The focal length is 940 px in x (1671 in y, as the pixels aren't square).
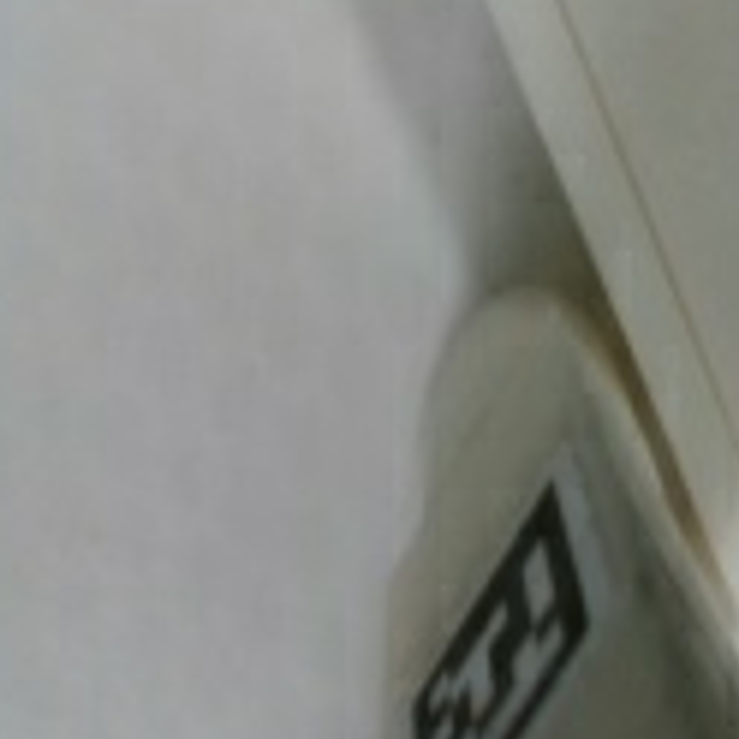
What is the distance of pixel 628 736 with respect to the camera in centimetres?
6.3

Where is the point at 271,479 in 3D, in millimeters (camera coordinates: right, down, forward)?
(-15, 9, 145)

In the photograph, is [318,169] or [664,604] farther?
[318,169]

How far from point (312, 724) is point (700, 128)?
0.080 m

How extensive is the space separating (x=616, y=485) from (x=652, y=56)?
0.123 feet

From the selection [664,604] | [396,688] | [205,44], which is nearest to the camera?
[664,604]

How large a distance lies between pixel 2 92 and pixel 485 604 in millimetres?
83

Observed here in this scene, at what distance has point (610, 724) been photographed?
0.215 feet

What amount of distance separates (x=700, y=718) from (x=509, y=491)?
0.150 feet

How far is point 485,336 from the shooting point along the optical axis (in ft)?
0.434

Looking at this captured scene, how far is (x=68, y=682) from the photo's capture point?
0.152 m

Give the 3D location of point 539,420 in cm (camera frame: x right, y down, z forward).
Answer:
(1.9, 0.3, 10.5)

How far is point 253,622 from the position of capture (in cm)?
14.9

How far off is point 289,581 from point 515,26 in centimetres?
6.4

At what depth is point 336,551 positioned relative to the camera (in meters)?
0.147

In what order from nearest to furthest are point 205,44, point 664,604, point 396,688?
1. point 664,604
2. point 396,688
3. point 205,44

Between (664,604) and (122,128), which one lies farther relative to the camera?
(122,128)

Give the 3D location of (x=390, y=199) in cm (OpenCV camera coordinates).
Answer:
(0.3, -1.4, 13.8)

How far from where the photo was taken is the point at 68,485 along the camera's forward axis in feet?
0.481

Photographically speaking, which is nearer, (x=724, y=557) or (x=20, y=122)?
(x=724, y=557)

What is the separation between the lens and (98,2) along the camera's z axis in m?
0.136

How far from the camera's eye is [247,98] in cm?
13.7

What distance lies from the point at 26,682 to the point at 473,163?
8.2 centimetres
